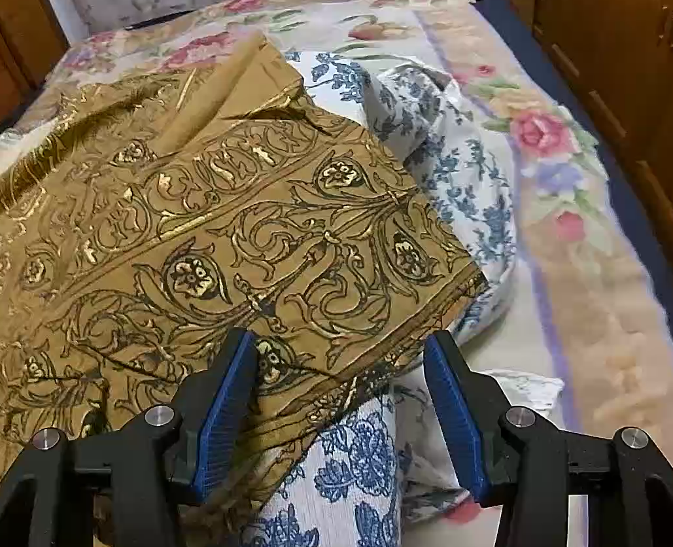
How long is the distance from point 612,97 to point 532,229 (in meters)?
1.069

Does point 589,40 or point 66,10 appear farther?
point 66,10

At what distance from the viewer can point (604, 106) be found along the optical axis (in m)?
1.103

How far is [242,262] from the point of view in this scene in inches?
5.53

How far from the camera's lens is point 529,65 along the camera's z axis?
70.8 centimetres

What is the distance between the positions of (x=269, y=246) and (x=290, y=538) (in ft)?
0.312

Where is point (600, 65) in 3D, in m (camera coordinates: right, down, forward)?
(0.902, -0.687, 1.057)

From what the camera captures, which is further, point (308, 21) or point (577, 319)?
point (308, 21)

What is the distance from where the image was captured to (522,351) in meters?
0.342

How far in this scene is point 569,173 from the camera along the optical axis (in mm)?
460

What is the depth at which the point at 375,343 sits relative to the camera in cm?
12.3

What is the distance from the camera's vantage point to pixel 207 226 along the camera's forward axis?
0.500 ft

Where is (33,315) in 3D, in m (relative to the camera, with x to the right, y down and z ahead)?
(-0.130, 0.021, 0.141)

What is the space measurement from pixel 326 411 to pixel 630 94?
4.382 ft

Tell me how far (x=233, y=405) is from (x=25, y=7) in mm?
2222

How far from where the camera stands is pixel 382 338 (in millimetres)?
125

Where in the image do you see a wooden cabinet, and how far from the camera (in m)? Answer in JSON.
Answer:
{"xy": [663, 67], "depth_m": 0.720}
